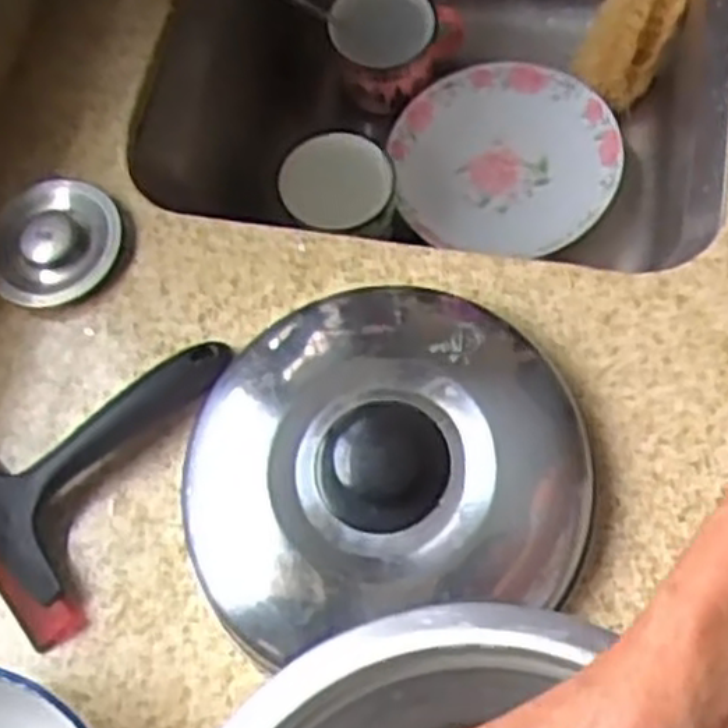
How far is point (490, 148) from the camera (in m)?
0.846
